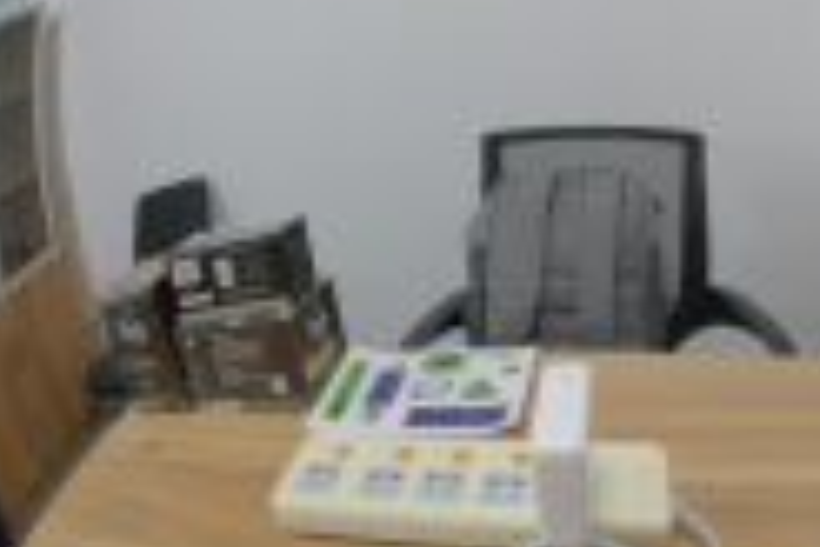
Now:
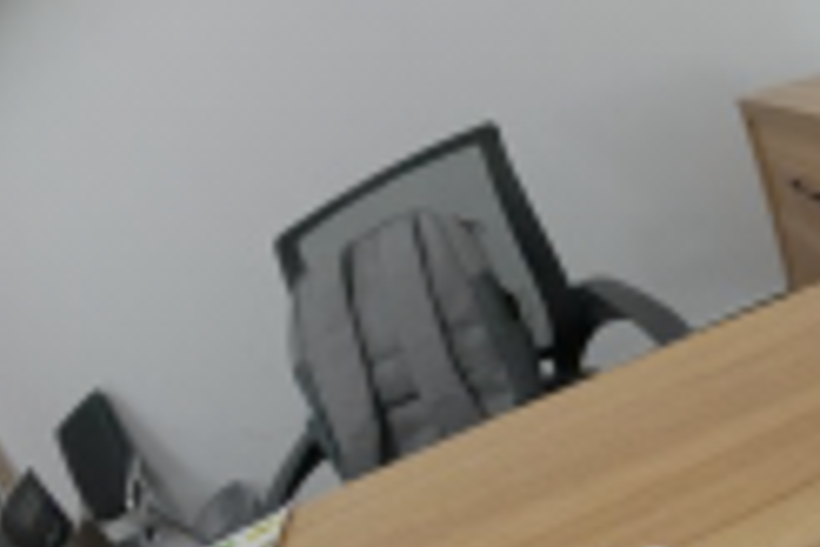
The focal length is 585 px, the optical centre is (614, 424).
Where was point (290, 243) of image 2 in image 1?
[495, 144]
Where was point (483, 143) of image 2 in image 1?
[688, 146]
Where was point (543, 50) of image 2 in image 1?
[739, 82]
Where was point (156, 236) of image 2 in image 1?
[335, 68]
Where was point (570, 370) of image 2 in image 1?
[672, 343]
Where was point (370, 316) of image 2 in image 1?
[560, 236]
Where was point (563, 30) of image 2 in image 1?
[761, 74]
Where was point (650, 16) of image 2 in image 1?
out of view
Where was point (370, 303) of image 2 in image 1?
[564, 226]
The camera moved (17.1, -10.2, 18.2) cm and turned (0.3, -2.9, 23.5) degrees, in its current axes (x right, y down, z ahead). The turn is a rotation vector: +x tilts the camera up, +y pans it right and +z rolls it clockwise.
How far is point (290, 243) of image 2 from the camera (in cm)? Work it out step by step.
Same point in image 1: (495, 144)
Lens distortion: too large to triangulate
Depth ≈ 80.1 cm
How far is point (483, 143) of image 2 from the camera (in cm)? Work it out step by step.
Same point in image 1: (688, 146)
Lens distortion: too large to triangulate
Depth ≈ 79.5 cm
